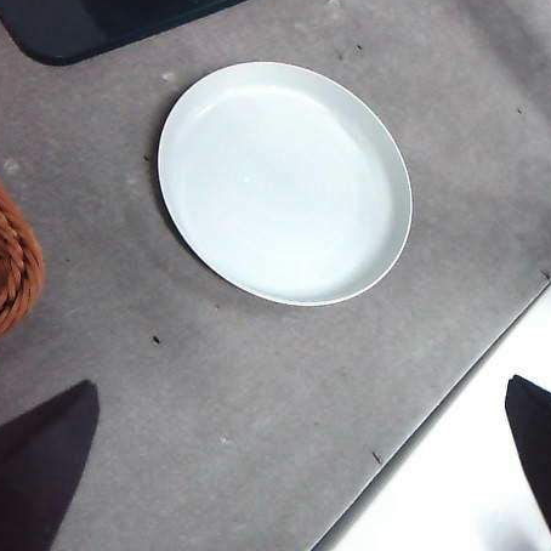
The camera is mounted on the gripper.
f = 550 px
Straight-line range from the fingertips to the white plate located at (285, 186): 288 mm.
